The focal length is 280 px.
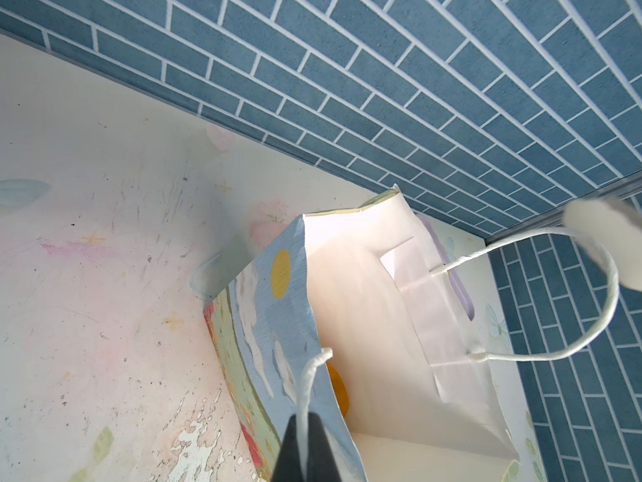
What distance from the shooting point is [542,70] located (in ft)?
1.565

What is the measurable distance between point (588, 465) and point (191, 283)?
0.917m

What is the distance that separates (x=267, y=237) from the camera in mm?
477

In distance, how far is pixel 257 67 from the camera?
17.92 inches

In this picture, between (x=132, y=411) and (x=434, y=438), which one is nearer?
(x=434, y=438)

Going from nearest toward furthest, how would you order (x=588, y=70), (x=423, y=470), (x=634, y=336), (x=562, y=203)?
(x=423, y=470), (x=588, y=70), (x=634, y=336), (x=562, y=203)

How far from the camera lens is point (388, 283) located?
238mm

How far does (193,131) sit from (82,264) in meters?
0.263

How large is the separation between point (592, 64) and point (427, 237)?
0.481m

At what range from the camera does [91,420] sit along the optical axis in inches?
10.58

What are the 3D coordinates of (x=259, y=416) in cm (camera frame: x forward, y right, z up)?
(23.6, -5.5, -14.5)

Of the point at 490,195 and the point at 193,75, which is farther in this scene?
the point at 490,195

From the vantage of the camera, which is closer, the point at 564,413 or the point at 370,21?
the point at 370,21

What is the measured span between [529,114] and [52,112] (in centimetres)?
75.5

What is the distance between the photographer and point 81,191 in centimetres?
35.2

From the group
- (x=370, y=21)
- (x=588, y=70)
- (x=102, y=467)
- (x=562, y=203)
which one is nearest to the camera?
(x=102, y=467)

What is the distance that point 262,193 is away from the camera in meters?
0.505

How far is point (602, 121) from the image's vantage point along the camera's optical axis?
1.852 ft

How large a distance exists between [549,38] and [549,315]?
2.036ft

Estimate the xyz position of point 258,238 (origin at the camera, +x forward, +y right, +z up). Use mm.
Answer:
(464, -107, 1)

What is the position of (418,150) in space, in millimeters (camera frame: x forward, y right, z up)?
(603, 196, 170)

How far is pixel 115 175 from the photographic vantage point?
0.384 meters

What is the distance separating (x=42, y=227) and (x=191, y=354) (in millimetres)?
225
